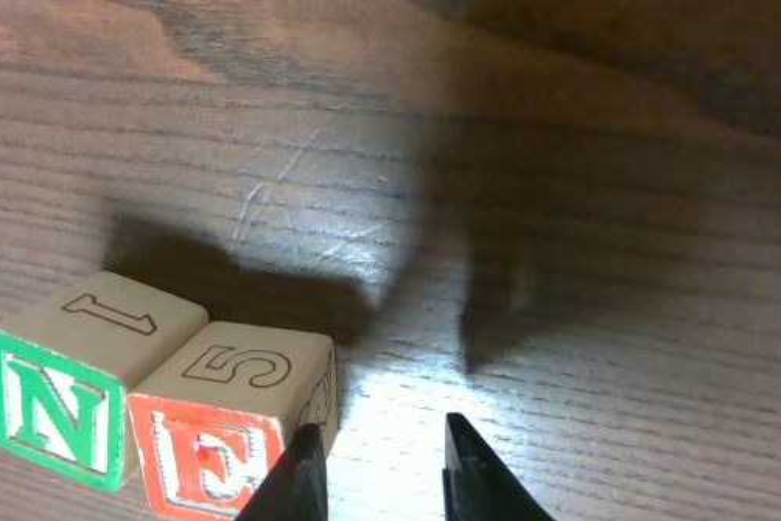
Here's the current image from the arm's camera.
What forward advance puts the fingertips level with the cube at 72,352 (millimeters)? 6 mm
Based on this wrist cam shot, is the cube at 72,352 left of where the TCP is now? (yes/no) Yes
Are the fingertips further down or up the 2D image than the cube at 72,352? Down
